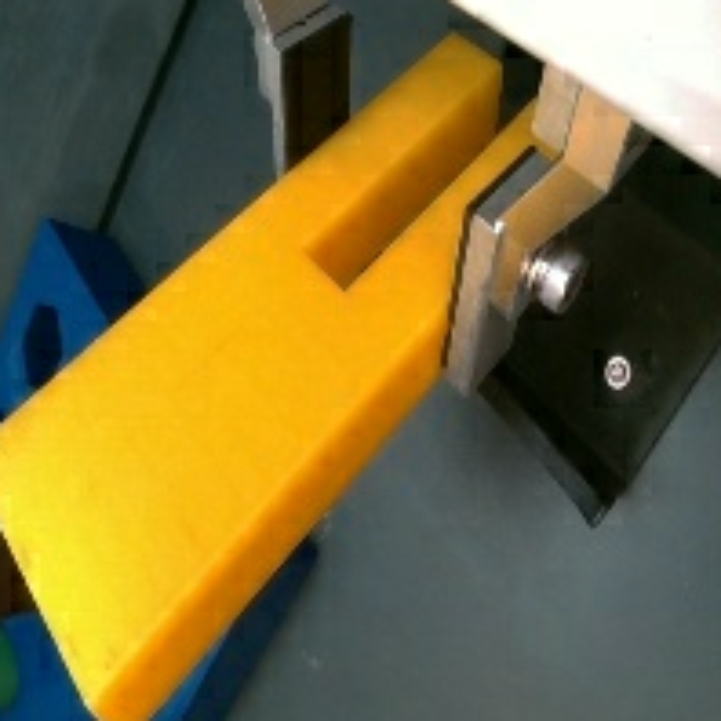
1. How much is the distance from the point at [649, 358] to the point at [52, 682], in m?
0.342 m
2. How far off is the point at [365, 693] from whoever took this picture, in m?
0.282 m
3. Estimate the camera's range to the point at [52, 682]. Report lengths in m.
0.325 m
